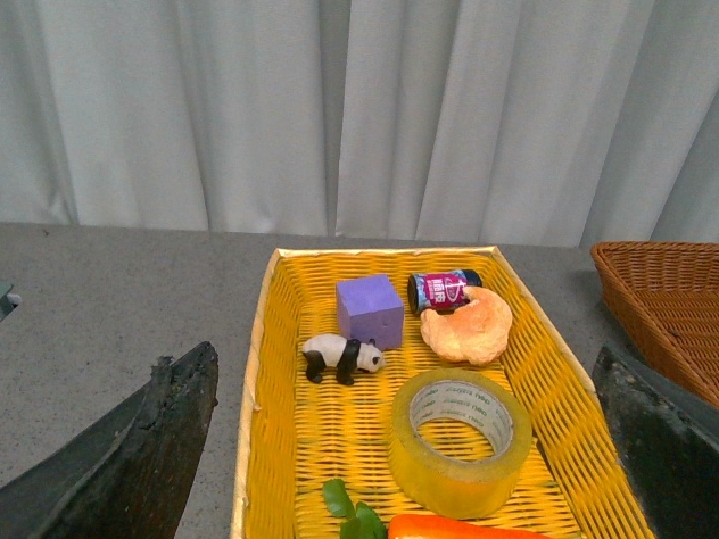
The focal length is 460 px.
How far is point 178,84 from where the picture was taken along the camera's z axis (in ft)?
1.940

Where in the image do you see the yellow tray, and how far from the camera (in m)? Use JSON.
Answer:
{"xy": [270, 372], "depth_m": 0.400}

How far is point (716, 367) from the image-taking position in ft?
1.596

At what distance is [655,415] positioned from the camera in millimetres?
80

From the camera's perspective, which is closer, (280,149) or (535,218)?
(280,149)

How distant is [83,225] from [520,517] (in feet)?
2.333

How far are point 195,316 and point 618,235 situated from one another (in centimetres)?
65.1

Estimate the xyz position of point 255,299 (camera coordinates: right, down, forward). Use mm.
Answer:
(-129, 38, 565)

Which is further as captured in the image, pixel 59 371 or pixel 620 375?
pixel 59 371

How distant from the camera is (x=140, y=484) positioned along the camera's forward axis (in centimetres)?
7.0

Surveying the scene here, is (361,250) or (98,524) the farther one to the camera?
(361,250)

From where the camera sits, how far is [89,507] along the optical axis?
0.059 m

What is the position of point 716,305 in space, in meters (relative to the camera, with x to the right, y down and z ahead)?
(0.465, 0.047, 0.586)

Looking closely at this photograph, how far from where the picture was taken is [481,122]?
60.4 centimetres

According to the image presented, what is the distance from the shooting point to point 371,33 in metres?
0.537

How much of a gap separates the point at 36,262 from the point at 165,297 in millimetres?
211

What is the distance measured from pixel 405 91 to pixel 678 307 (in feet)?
1.476

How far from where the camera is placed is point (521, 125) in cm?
62.3
